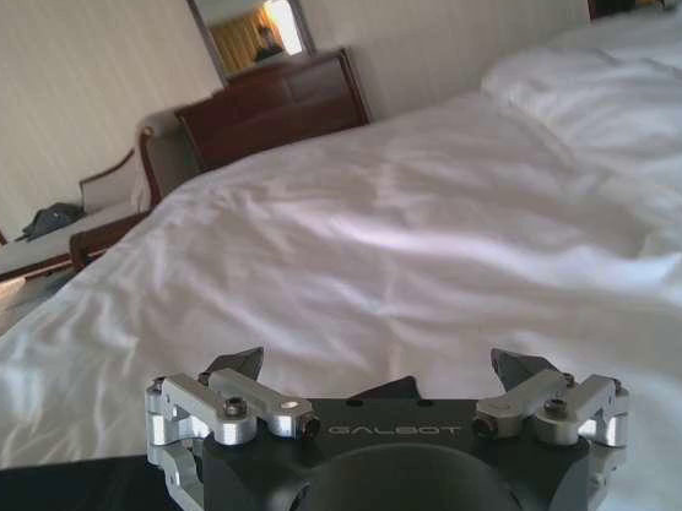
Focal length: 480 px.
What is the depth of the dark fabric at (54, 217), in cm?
361.5
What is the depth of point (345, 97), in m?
2.96
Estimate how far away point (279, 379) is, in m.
0.46
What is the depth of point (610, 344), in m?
0.34
